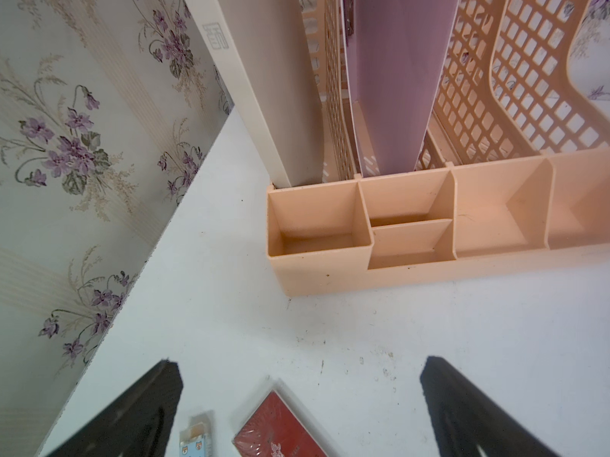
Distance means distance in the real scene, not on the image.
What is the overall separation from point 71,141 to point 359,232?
0.317m

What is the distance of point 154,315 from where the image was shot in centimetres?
28.5

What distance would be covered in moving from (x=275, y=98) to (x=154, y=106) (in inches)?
10.49

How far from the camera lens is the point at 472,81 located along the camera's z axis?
0.995ft

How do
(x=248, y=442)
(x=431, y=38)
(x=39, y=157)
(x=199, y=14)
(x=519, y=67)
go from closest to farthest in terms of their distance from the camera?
(x=199, y=14)
(x=431, y=38)
(x=248, y=442)
(x=39, y=157)
(x=519, y=67)

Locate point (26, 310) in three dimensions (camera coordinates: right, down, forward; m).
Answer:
(-0.272, 0.075, 0.248)

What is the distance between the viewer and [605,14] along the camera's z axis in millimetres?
324

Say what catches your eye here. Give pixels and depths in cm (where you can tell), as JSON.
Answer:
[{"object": "peach desk organizer", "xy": [457, 237]}, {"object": "red box", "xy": [278, 430], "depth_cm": 20.9}, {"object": "small blue packet", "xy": [195, 435], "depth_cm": 22.4}]

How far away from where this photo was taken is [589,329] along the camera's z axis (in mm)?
232

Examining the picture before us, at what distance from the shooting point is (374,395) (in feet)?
0.737

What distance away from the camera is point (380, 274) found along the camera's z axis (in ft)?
0.785

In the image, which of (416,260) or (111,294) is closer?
(416,260)

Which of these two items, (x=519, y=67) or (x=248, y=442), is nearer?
(x=248, y=442)

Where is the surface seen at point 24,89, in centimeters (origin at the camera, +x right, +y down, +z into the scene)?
(-25.8, -12.0, 23.1)

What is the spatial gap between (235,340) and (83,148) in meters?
0.262

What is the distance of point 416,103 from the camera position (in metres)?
0.208

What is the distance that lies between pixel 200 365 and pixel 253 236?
0.140 m

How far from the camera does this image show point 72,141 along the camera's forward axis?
10.79 inches
